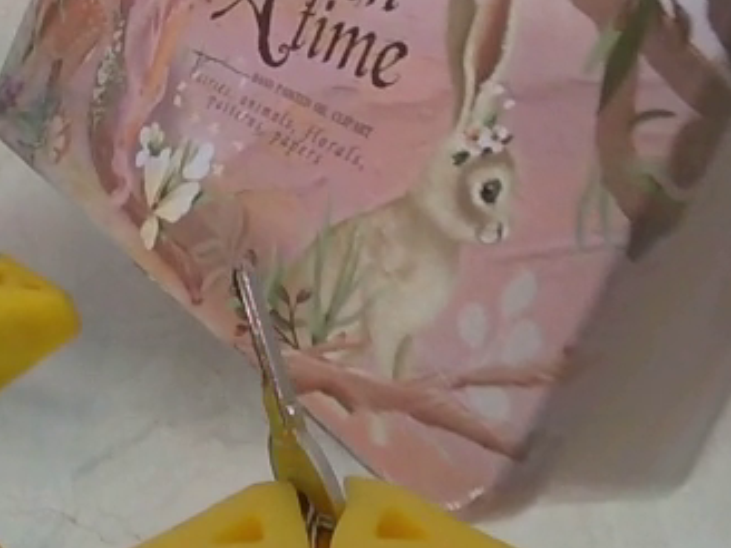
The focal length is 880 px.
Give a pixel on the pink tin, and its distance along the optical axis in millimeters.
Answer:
[538,1], 161 millimeters

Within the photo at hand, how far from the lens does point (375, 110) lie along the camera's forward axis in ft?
0.60

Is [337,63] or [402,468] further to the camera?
[337,63]

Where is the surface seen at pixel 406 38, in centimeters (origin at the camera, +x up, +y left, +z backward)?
(4.9, -0.8, -18.1)

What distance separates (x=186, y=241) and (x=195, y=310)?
0.062 feet

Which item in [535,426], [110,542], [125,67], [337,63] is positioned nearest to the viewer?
[535,426]

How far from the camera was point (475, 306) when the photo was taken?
16.0 centimetres

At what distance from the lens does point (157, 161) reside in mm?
234

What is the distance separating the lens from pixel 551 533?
0.24 meters

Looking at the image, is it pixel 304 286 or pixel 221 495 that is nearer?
pixel 304 286

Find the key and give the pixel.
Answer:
(275,413)

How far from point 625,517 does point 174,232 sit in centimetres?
13.2

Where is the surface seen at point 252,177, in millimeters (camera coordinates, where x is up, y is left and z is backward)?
(23, 27, -206)

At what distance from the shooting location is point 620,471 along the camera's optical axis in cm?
18.8

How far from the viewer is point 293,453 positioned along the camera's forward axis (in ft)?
0.31

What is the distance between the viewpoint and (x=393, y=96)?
7.12 inches

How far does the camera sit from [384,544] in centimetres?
7.8

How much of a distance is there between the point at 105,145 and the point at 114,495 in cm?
17.2

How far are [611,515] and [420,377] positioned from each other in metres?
0.09
